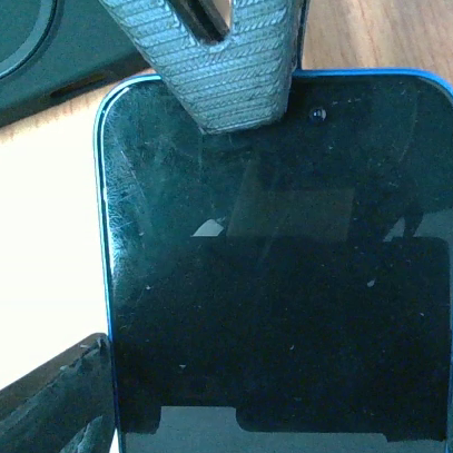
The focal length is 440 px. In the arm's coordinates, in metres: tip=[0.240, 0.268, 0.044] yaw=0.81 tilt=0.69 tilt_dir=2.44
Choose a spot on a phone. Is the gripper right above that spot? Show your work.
Phone: pixel (284, 254)
Going straight down, the gripper lands at: (284, 355)
Gap right in the picture: about 0.001 m
Gap up in the picture: about 0.020 m
Picture right, in the arm's axes = (cos(yaw), sin(yaw)) = (cos(0.81), sin(0.81)) = (0.689, 0.724)
Picture up, in the arm's axes = (-sin(yaw), cos(yaw)) = (-0.724, 0.689)
Move = gap right * picture right + gap up * picture up = 0.001 * (0.689, 0.724) + 0.020 * (-0.724, 0.689) = (-0.014, 0.015) m
New position = tip + move = (0.240, 0.268) + (-0.014, 0.015) = (0.226, 0.283) m
Distance to move = sqrt((-0.014)^2 + 0.015^2) = 0.021 m
Lined up (within 0.02 m)? 0.021 >= 0.02, so no
